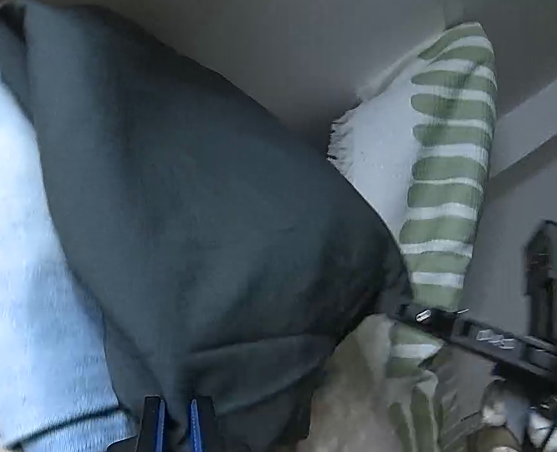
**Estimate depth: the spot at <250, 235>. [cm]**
15.0cm.

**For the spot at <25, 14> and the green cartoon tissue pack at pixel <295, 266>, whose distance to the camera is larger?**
I can't tell, because I don't see any green cartoon tissue pack.

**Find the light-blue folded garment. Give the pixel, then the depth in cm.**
<20, 292>, 10.1cm

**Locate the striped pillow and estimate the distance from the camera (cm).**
<443, 170>, 48.1cm

